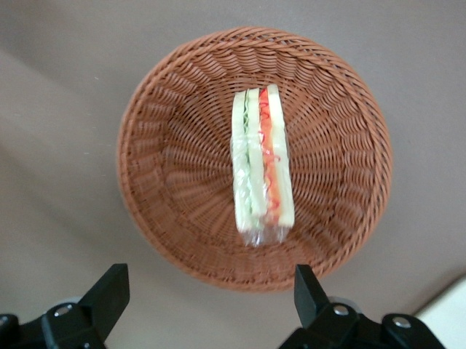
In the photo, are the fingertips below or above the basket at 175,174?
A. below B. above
A.
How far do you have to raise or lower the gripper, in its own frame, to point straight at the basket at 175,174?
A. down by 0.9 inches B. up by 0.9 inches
B.
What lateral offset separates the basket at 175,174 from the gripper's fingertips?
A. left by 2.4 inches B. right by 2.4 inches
A.
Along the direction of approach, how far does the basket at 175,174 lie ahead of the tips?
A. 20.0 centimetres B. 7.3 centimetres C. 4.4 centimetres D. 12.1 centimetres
A.
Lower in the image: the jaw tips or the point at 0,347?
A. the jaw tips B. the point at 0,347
B.
